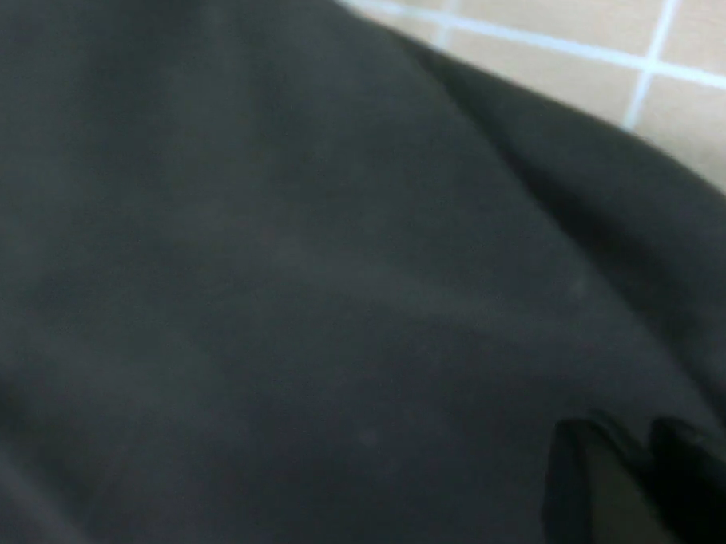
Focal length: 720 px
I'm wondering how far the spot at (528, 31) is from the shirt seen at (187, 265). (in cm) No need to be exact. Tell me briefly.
Straight line: 10 centimeters.
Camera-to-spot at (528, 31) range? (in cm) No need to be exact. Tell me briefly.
Maybe 17 centimeters.
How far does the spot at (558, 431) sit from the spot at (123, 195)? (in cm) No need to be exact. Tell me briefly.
~13 centimeters
